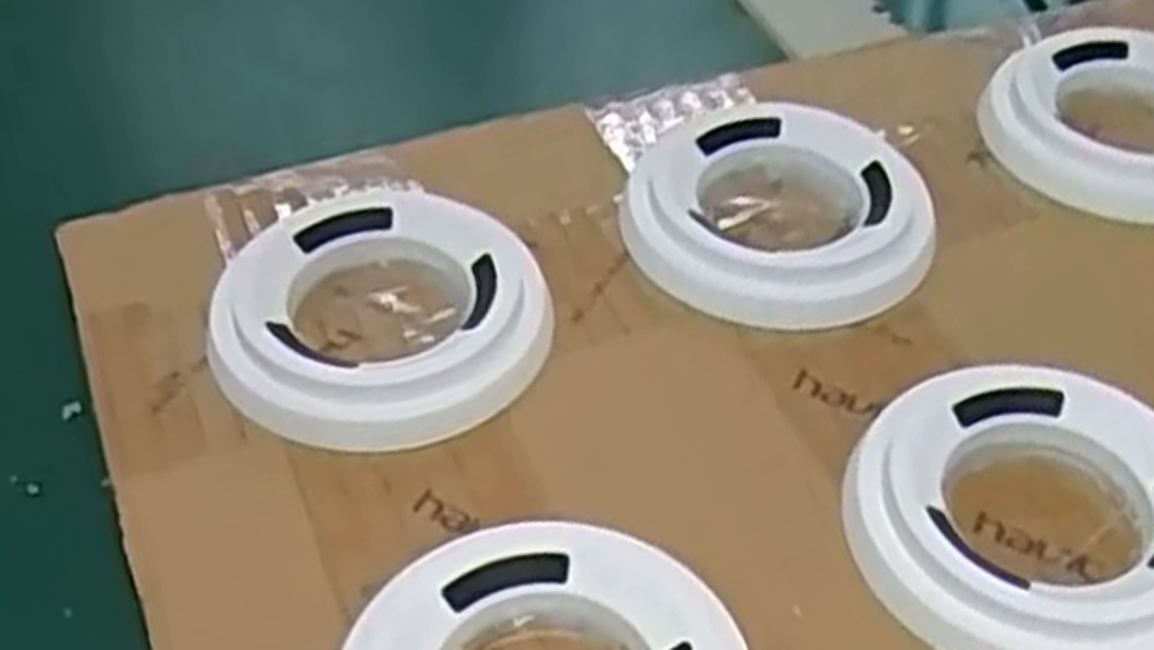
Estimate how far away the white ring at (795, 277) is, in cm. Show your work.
Edges: (617, 216), (934, 216)
Real size ≈ 7.4 cm
Size in pixels = 934 - 617 = 317 px
Focal length ≈ 1340 px
Depth = focal length * real size / size in pixels = 1340 * 7.4 / 317 = 31.3 cm
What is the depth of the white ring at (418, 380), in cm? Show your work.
Edges: (206, 319), (554, 319)
Real size ≈ 7.4 cm
Size in pixels = 554 - 206 = 348 px
Depth = focal length * real size / size in pixels = 1340 * 7.4 / 348 = 28.5 cm
